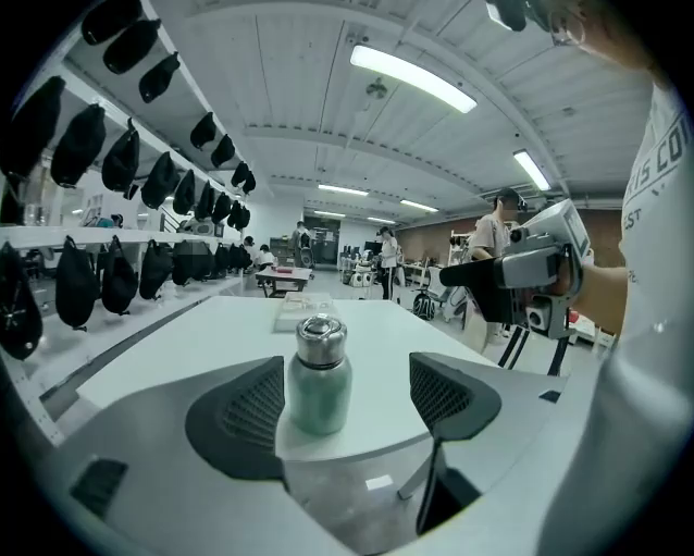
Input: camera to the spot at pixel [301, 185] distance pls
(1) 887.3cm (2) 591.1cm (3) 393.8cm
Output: (3)
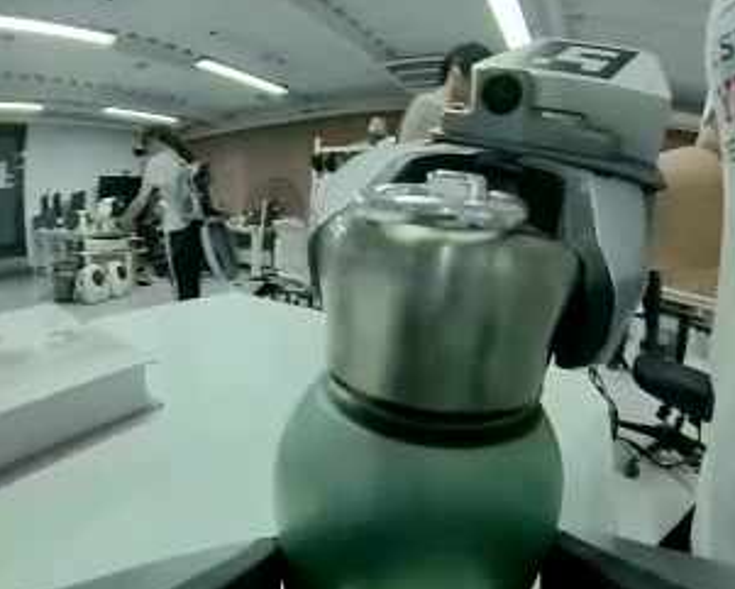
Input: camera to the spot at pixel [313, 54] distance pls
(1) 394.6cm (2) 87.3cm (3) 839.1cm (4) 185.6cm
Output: (1)
